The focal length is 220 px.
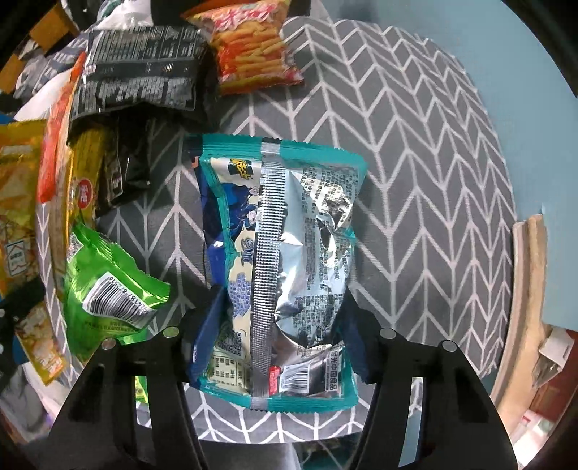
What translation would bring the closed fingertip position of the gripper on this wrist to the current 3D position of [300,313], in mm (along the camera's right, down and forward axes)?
(8, -1, -31)

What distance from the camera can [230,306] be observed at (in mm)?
103

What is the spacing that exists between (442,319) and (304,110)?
188 millimetres

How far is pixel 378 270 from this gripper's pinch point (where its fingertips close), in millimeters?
64

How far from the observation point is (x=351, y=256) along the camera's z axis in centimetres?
10.6

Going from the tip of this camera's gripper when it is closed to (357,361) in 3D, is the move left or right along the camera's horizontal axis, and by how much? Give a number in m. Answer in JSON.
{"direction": "right", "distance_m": 0.030}

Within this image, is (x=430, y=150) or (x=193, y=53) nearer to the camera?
(x=193, y=53)

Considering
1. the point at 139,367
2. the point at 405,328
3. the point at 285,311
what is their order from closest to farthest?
the point at 139,367 → the point at 285,311 → the point at 405,328

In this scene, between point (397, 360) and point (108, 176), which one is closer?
point (397, 360)

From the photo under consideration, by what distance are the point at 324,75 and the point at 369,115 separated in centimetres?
5.0

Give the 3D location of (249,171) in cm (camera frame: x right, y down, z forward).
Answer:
(-1.5, -3.1, 10.4)

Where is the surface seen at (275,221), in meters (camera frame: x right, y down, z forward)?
(-0.002, -0.006, 0.100)

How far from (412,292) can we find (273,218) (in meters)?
0.11

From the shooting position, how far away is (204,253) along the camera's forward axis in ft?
0.45

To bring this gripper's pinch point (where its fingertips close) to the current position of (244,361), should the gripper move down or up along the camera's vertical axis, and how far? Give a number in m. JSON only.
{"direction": "down", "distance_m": 0.026}

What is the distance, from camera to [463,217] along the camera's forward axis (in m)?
0.13

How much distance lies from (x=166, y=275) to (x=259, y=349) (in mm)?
83

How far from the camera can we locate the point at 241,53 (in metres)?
0.11

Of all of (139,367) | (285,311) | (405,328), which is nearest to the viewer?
(139,367)

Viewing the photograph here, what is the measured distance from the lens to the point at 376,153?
0.14m

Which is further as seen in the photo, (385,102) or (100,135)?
(385,102)

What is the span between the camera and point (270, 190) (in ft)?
0.33

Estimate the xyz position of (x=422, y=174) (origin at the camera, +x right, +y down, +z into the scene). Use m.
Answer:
(0.106, -0.045, 0.137)

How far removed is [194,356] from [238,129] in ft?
0.46

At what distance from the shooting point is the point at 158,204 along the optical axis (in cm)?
13.9

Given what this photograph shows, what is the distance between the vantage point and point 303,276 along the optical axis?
99 millimetres

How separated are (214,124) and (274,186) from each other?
8.3 cm
